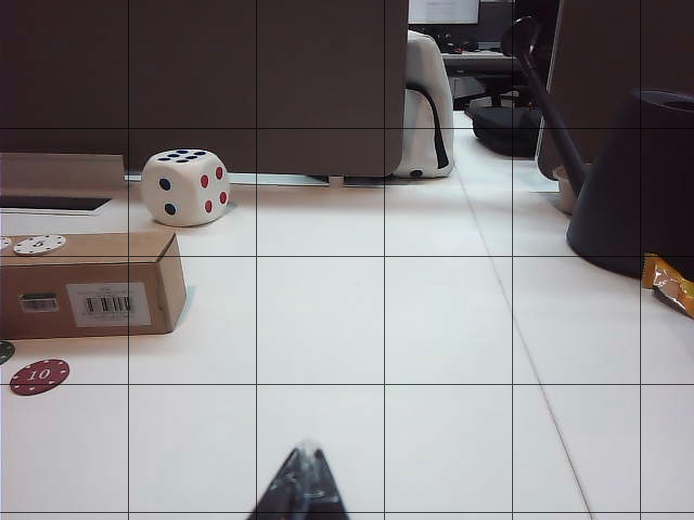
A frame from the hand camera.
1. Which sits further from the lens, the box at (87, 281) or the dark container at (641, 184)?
The dark container
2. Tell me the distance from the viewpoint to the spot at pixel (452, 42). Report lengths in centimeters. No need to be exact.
Around 390 centimetres
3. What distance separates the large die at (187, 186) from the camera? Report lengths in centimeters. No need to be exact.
Around 60 centimetres
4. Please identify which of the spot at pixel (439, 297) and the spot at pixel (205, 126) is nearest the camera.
The spot at pixel (439, 297)
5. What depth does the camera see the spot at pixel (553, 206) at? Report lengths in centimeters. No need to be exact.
Around 70 centimetres
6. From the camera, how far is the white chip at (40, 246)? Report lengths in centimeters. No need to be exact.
Around 41 centimetres
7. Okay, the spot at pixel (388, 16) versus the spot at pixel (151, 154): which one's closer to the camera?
The spot at pixel (388, 16)
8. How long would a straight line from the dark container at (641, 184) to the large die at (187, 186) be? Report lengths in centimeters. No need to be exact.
Around 49 centimetres
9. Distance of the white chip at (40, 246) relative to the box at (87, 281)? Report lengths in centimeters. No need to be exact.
Around 6 centimetres
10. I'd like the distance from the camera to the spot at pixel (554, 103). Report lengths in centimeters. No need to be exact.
Around 66 centimetres
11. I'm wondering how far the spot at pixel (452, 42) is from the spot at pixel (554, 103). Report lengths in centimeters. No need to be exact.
Around 361 centimetres
